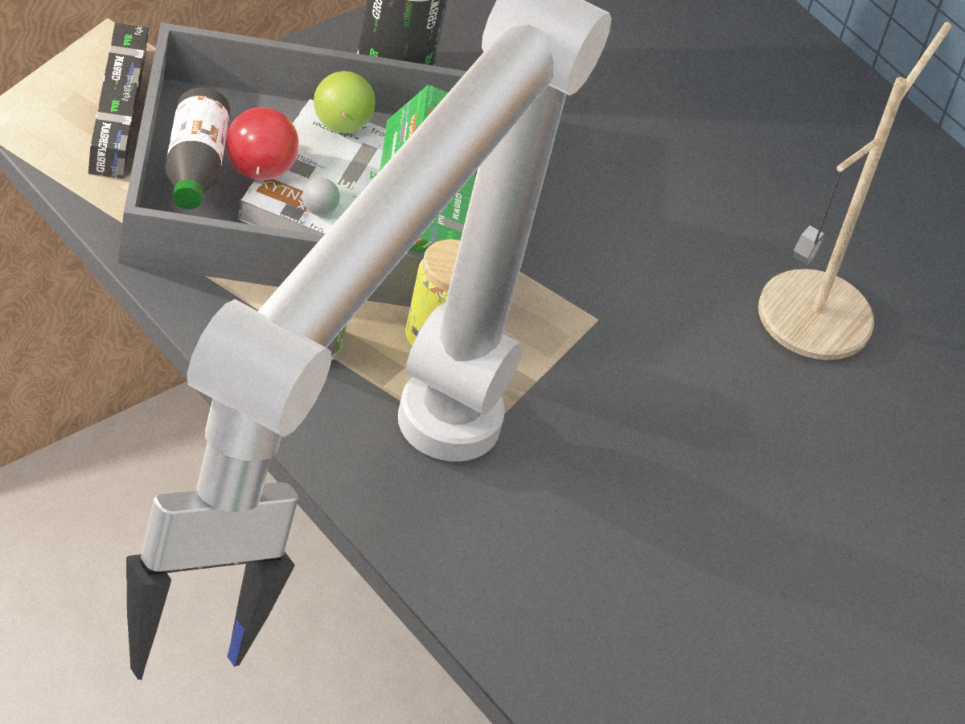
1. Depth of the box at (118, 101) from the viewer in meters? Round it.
Approx. 3.1 meters.
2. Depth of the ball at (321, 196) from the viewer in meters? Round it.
Approx. 3.0 meters.
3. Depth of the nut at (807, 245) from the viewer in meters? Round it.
Approx. 2.9 meters.
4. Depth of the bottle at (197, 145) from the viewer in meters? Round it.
Approx. 2.9 meters.
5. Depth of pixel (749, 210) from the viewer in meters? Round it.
Approx. 3.2 meters.
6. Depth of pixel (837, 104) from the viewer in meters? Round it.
Approx. 3.3 meters.
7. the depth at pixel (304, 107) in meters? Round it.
Approx. 3.1 meters.
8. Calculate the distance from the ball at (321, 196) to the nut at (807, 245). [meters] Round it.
Approx. 0.5 meters.
